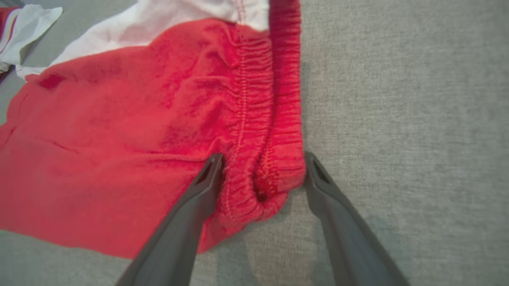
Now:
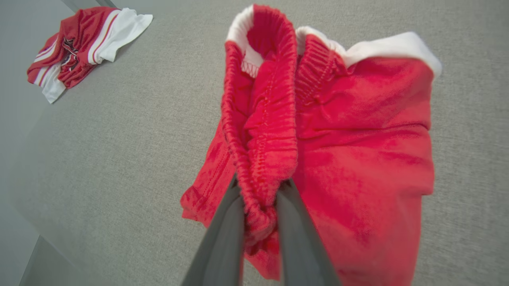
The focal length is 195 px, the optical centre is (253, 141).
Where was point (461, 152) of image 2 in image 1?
[411, 53]
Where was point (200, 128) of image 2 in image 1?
hidden
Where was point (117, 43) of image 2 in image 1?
[20, 44]
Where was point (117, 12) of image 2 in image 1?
[19, 10]
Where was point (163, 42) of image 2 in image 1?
[67, 28]
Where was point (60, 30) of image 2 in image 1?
out of view
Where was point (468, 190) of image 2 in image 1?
[431, 98]
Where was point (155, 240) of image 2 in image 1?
[52, 262]
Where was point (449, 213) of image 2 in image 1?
[411, 136]
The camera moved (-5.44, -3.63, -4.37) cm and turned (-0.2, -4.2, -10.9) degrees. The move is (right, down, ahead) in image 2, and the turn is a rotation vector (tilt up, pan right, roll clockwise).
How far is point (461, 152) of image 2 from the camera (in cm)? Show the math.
In image 1: (411, 53)
Lens distortion: too large to triangulate
Depth ≈ 13.2 cm
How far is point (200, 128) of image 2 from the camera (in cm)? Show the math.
In image 1: hidden, so can't triangulate
Depth ≈ 21.1 cm
